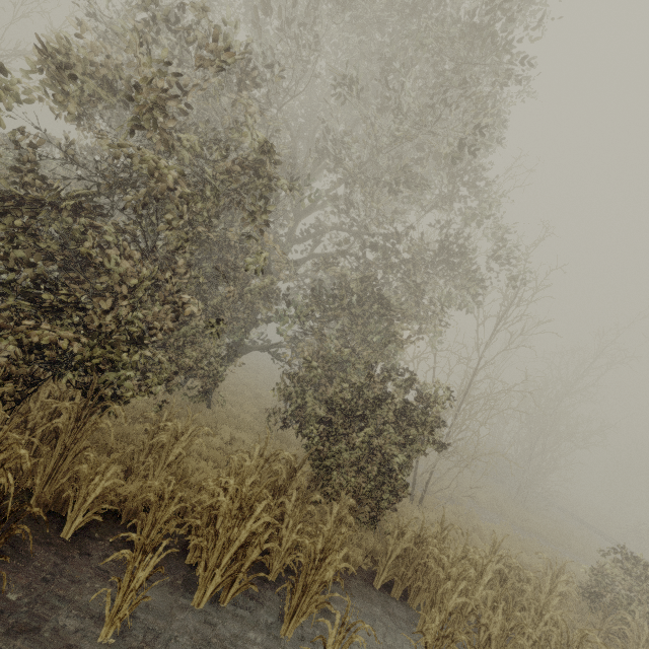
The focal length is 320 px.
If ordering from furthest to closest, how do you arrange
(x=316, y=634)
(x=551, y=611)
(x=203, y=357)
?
(x=203, y=357)
(x=551, y=611)
(x=316, y=634)

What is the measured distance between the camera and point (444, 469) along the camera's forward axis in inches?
942

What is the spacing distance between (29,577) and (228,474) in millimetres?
2630

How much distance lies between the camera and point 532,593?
641cm

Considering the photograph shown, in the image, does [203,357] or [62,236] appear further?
[203,357]

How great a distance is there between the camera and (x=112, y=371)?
5.41m

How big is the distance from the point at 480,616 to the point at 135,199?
1089cm

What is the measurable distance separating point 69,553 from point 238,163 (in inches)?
239

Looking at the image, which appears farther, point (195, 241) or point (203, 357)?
point (203, 357)

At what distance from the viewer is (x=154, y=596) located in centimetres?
431

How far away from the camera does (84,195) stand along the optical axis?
5355 mm

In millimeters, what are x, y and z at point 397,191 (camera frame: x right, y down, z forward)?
(2042, -3756, 9141)

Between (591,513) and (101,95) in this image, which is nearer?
(101,95)

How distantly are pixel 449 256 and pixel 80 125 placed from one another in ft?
33.2

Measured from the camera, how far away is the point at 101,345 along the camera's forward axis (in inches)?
180

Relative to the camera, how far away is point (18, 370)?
4.34m

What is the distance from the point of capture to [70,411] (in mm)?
4594

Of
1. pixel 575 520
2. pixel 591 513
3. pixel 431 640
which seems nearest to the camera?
pixel 431 640

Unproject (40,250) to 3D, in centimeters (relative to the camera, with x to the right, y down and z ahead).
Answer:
(-426, -110, 486)

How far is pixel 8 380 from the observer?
4.32 m

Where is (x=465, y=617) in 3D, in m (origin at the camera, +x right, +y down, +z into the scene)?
(2.52, 5.22, 5.79)

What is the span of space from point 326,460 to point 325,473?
302 mm
